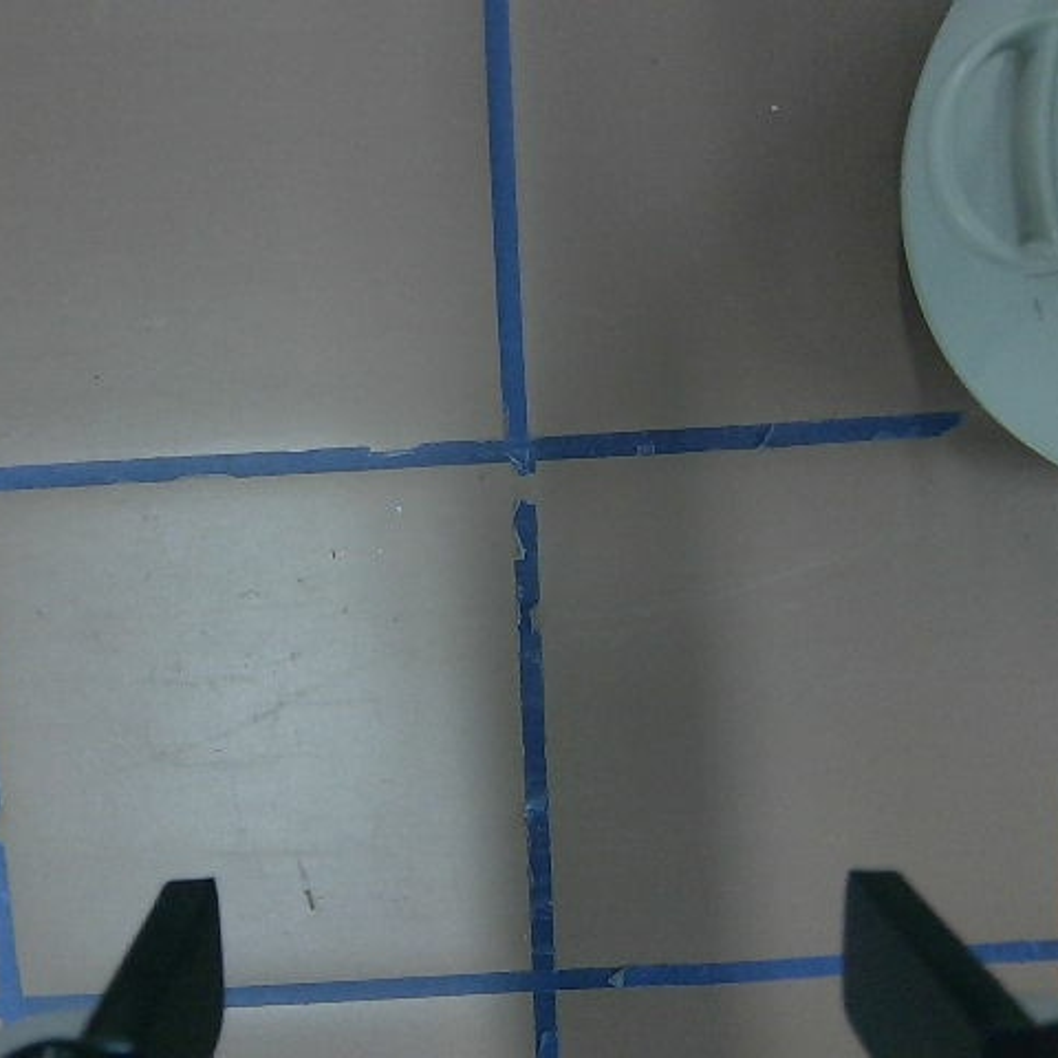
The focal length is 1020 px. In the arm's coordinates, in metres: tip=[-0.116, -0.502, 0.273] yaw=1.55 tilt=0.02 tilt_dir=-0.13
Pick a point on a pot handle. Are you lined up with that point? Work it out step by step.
Pot handle: pixel (1034, 247)
Going straight down, the gripper lands at: (475, 586)
Offset right in the image ≈ 0.180 m
Offset up in the image ≈ 0.126 m
Image right, in the arm's axes = (cos(yaw), sin(yaw)) = (cos(1.55), sin(1.55)) = (0.021, 1.000)
Image up, in the arm's axes = (-sin(yaw), cos(yaw)) = (-1.000, 0.021)
Move = offset right × image right + offset up × image up = 0.180 × (0.021, 1.000) + 0.126 × (-1.000, 0.021) = (-0.122, 0.183) m
Goal = tip + move = (-0.116, -0.502) + (-0.122, 0.183) = (-0.238, -0.319) m
Length of the move = √((-0.122)² + 0.183²) = 0.220 m
Lined up (within 0.02 m)? 0.220 ≥ 0.02, so no
